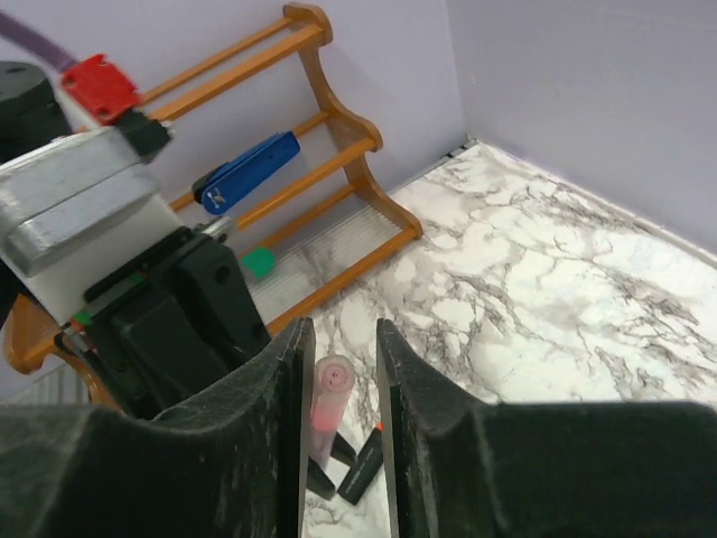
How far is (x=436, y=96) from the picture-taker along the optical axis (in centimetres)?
73.8

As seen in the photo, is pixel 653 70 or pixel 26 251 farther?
pixel 653 70

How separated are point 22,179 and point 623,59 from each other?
0.542 m

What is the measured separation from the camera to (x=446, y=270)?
1.926 ft

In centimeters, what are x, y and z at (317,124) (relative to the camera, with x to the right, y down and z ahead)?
(-6.5, -21.5, 64.0)

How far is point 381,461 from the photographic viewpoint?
0.434m

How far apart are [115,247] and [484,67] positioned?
0.648 m

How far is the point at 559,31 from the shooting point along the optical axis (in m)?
0.511

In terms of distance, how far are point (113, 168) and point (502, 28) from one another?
61.0cm

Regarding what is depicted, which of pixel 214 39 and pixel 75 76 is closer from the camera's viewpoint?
pixel 75 76

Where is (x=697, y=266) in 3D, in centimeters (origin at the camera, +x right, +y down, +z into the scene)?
(37.3, -0.7, 48.3)

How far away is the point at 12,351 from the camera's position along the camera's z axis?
463 millimetres

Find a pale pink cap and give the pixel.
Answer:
[331, 387]

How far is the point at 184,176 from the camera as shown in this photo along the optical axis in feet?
1.966

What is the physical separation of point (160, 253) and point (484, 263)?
1.532 feet

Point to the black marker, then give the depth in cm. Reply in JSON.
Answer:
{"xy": [364, 471], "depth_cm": 42.8}

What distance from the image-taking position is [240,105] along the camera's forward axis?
0.586 m

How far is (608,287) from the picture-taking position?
498 mm

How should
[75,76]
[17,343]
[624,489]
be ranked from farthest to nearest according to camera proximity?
[17,343], [75,76], [624,489]
